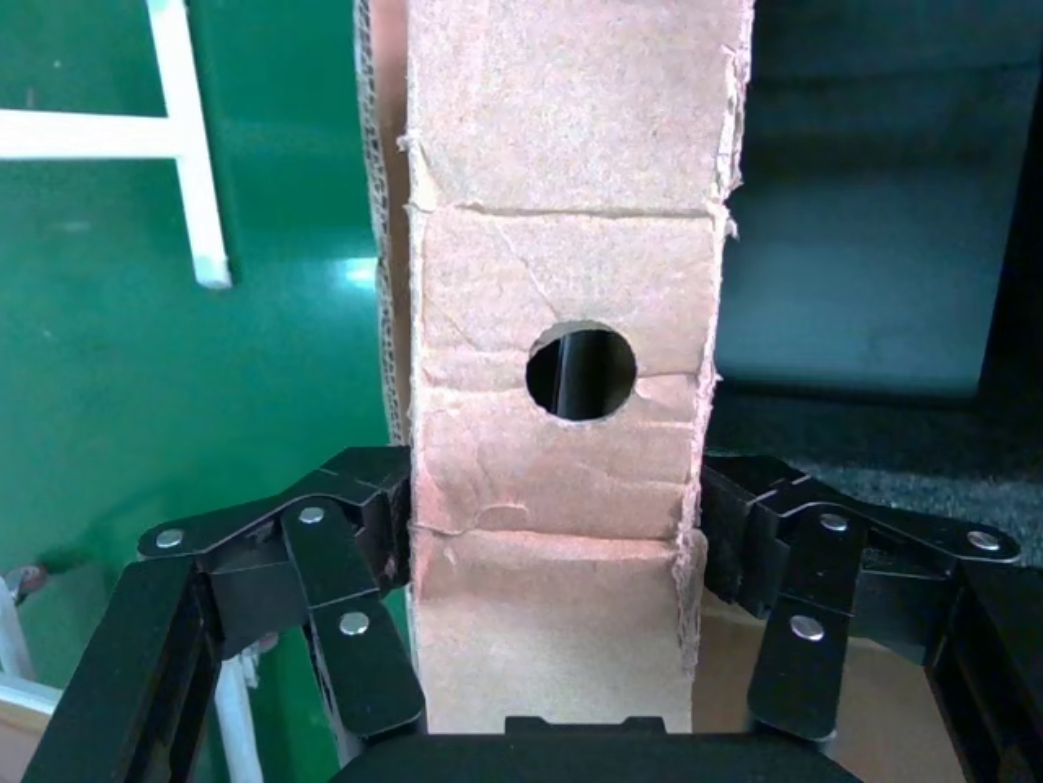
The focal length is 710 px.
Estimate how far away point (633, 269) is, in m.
0.118
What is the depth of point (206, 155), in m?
1.419
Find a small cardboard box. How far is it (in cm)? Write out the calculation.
Location: (563, 310)
Opposite edges: (413, 367), (711, 367)
Size in pixels = 711 - 413 = 298 px
Physical size: about 5.1 cm
Depth = focal length * physical size / size in pixels = 710 * 5.1 / 298 = 12.2 cm
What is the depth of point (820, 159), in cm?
35.6
